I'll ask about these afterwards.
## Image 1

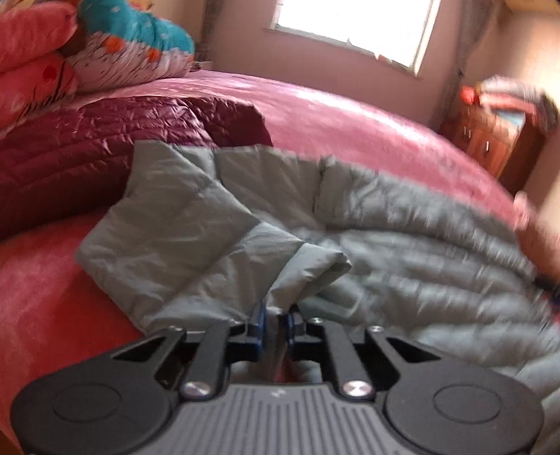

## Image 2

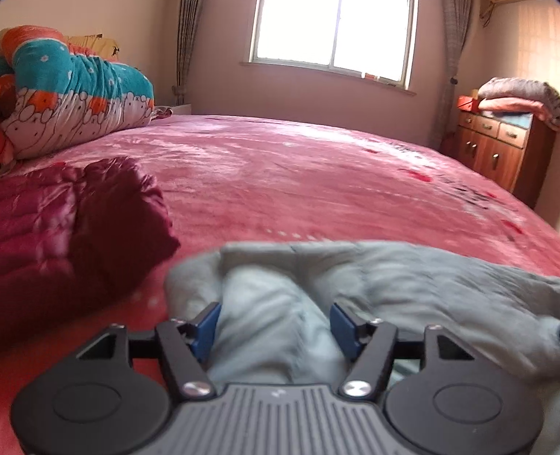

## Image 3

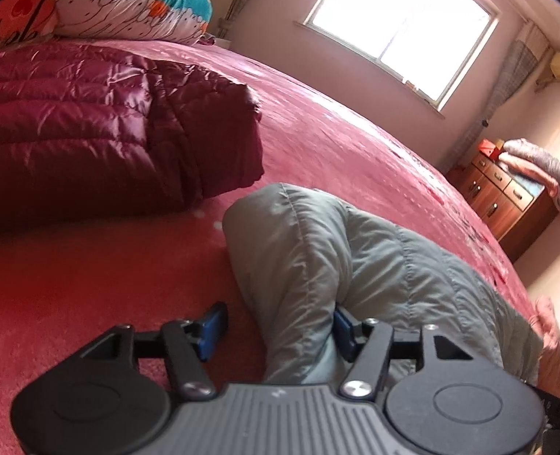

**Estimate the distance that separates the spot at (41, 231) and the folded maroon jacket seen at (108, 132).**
71 mm

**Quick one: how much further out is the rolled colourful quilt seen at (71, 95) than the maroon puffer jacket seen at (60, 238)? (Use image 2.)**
347 mm

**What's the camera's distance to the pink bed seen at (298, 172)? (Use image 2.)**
474 mm

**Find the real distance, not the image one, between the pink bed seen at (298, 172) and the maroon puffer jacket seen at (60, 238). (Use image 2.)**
382 mm

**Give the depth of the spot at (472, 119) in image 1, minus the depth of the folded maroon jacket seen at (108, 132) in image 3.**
1532 mm

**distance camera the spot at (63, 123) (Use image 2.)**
524 mm

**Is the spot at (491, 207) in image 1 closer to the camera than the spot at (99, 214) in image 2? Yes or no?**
No

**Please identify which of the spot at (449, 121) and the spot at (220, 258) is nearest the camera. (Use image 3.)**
The spot at (220, 258)

